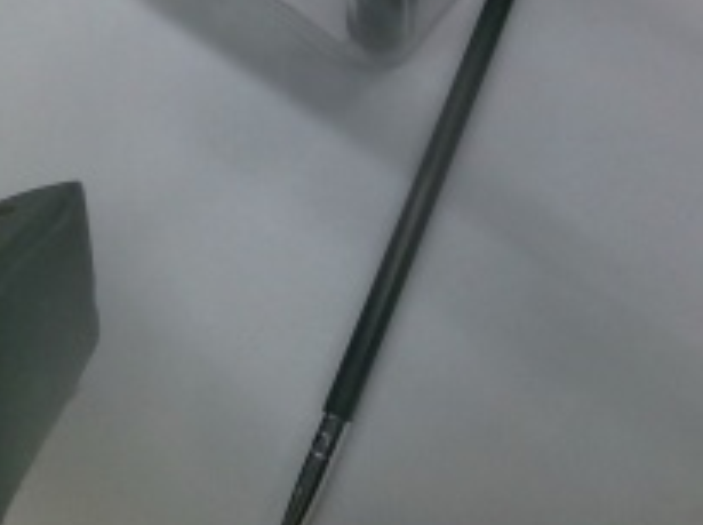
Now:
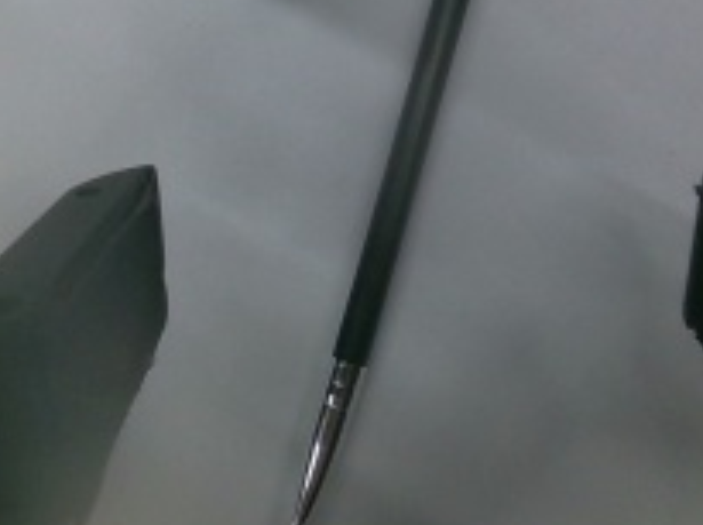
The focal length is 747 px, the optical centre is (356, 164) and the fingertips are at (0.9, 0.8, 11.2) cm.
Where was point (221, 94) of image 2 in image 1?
[255, 185]
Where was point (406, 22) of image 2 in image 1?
[413, 143]
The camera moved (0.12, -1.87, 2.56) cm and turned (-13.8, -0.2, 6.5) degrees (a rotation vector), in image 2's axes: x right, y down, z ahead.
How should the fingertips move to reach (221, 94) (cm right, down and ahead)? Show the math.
Same point in image 1: (255, 185)
Lens distortion: small
Corrected for the turn = (255, 185) rotated by (13.8, 0.2, -6.5) degrees = (248, 15)
Parallax in y = 15 - 94 = -79 px
Pixels from centre = 15 - 164 = -149 px
Depth = (focal length * move down - pixels from centre * move ahead) / parallax = (747 * (-1.87) - (-149) * 2.56) / (-79) = (-1396.89 - (-381.44)) / (-79) = -1015.45 / (-79) = 12.9 cm
Right of the camera = (x - centre x) * depth / focal length = (221 - 356) * 12.9 / 747 = -2.3 cm
Down from the camera = (y - centre y) * depth / focal length = (94 - 164) * 12.9 / 747 = -1.2 cm
From the fingertips = (right, down, depth) - fingertips = (-2.3, -1.2, 12.9) - (0.9, 0.8, 11.2) = (-3.2, -2.0, 1.7) cm
Between the fingers? no
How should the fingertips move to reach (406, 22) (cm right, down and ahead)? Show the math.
Same point in image 1: (413, 143)
Lens distortion: small
Corrected for the turn = (413, 143) rotated by (13.8, 0.2, -6.5) degrees = (404, -48)
Parallax in y = -48 - 22 = -70 px
Pixels from centre = -48 - 164 = -212 px
Depth = (focal length * move down - pixels from centre * move ahead) / parallax = (747 * (-1.87) - (-212) * 2.56) / (-70) = (-1396.89 - (-542.72)) / (-70) = -854.17 / (-70) = 12.2 cm
Right of the camera = (x - centre x) * depth / focal length = (406 - 356) * 12.2 / 747 = 0.8 cm
Down from the camera = (y - centre y) * depth / focal length = (22 - 164) * 12.2 / 747 = -2.3 cm
From the fingertips = (right, down, depth) - fingertips = (0.8, -2.3, 12.2) - (0.9, 0.8, 11.2) = (-0.1, -3.1, 1.0) cm
Between the fingers? no
